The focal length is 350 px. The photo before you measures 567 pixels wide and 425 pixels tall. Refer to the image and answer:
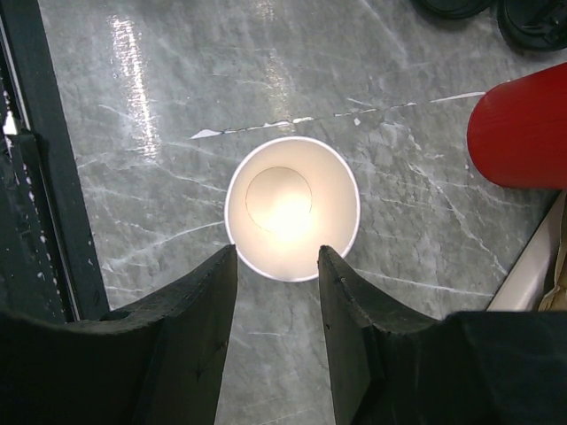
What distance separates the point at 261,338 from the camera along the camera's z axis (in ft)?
1.103

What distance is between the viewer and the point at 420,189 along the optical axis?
342 millimetres

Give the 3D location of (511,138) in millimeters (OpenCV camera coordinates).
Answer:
(184, -60, 287)

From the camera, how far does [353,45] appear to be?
321 mm

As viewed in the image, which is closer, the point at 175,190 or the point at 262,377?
the point at 175,190

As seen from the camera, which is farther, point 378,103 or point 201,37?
point 378,103

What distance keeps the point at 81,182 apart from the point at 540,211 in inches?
17.68

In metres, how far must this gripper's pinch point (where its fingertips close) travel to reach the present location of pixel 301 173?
0.175

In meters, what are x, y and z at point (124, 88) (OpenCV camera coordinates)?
(-0.144, -0.106, 0.300)

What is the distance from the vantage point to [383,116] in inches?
13.01

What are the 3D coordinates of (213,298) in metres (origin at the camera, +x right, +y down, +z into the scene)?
(-0.023, 0.027, 0.106)

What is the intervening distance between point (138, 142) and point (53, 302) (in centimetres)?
16.2

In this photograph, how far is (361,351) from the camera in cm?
6.3

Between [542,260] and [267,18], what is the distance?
1.144 feet

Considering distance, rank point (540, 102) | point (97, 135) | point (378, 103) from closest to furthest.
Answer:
point (540, 102), point (97, 135), point (378, 103)

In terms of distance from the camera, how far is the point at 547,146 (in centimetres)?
25.6

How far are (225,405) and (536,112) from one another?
0.373m

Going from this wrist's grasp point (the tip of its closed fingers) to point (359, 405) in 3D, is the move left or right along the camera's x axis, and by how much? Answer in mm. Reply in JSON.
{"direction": "right", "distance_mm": 20}

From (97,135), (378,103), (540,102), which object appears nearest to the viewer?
(540,102)

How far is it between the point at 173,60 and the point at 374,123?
0.625ft

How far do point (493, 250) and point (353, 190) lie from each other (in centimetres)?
22.5

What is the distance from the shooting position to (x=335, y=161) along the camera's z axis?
22.7 cm

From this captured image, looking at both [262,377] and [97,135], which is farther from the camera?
[262,377]

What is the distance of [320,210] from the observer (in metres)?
0.300

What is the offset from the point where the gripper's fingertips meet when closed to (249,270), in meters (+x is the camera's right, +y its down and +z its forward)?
(-0.033, 0.038, 0.179)

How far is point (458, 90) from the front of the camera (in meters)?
0.337

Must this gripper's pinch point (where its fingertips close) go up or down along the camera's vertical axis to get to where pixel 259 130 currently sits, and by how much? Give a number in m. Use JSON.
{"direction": "up", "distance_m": 0.091}
